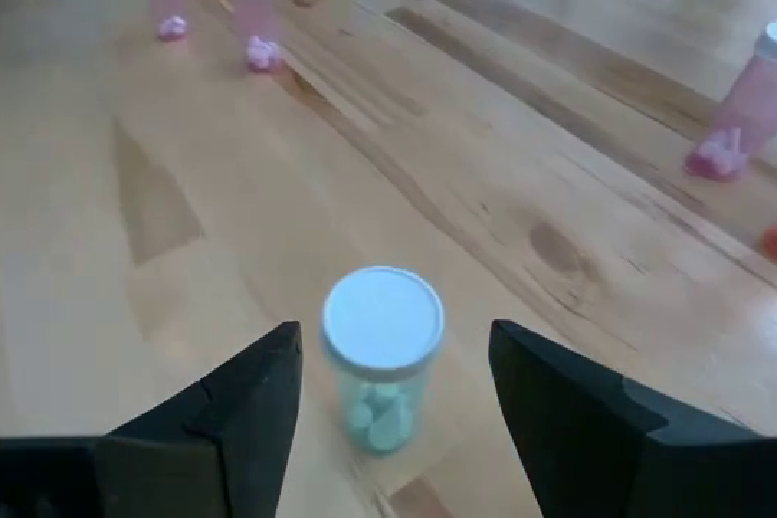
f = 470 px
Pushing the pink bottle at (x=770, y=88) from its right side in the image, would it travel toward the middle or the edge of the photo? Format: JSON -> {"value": "the middle"}
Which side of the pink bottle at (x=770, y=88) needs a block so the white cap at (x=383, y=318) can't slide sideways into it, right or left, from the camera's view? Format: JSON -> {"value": "left"}
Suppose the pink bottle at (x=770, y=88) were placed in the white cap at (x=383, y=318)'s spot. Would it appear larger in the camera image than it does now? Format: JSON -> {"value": "yes"}
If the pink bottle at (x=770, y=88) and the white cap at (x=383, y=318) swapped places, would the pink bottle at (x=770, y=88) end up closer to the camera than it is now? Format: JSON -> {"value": "yes"}
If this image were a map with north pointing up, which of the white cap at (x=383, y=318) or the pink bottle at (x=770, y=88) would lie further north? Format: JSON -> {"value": "the pink bottle"}
